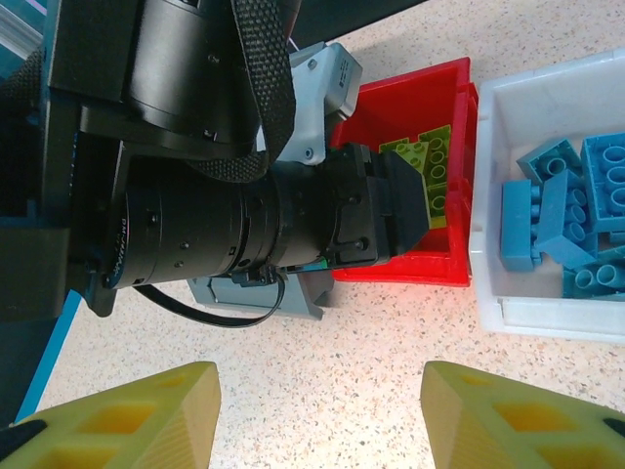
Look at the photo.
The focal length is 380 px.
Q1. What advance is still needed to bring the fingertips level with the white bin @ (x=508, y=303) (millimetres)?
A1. about 136 millimetres

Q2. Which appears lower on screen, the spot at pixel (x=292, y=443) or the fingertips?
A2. the spot at pixel (x=292, y=443)

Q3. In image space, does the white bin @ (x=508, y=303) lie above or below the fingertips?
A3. above

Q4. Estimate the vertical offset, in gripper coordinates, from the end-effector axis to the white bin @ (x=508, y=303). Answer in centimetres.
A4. 7.6 centimetres down

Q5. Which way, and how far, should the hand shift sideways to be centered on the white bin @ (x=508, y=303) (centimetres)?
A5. 12.5 centimetres to the right

